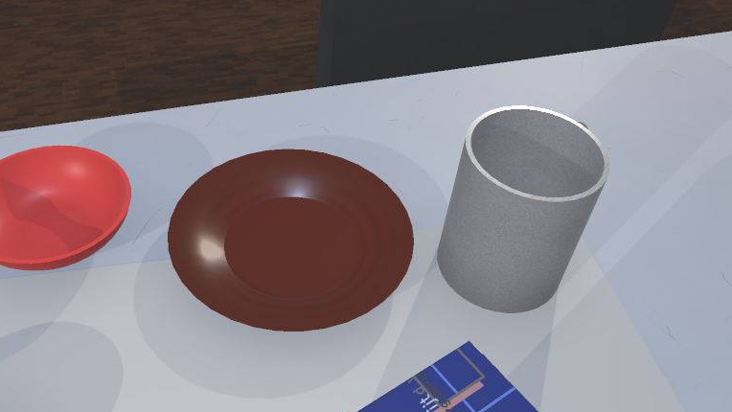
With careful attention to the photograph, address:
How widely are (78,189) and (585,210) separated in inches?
12.78

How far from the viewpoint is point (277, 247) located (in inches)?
18.65

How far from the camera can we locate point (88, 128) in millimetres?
544

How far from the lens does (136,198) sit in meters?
0.498

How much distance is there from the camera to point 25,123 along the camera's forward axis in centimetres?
160.3

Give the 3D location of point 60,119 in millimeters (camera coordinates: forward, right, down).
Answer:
(1623, -683, -194)

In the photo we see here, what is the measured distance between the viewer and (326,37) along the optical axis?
5.244 feet

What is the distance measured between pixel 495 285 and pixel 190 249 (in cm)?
18.8

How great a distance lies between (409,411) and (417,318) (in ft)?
0.679

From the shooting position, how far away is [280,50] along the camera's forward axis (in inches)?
74.34

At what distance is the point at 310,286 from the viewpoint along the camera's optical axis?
0.454 metres

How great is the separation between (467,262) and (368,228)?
2.98 inches

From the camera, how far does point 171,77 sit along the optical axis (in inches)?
69.60

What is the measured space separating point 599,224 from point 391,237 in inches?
6.10

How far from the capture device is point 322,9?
5.209 feet

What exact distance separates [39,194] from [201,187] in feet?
0.354

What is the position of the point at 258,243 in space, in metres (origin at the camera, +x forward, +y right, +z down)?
(0.474, -0.070, 0.025)

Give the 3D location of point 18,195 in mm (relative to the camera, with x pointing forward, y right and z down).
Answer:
(476, -228, -7)

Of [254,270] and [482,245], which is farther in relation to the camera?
[254,270]
